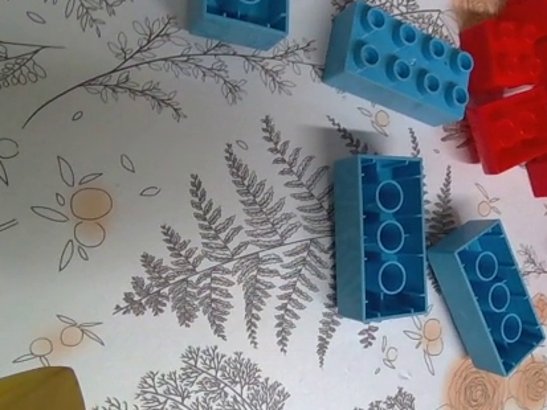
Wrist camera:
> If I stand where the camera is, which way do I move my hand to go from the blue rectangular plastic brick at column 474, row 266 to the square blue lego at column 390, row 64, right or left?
left
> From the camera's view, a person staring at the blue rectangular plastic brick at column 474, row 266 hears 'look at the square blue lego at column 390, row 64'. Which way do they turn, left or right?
left
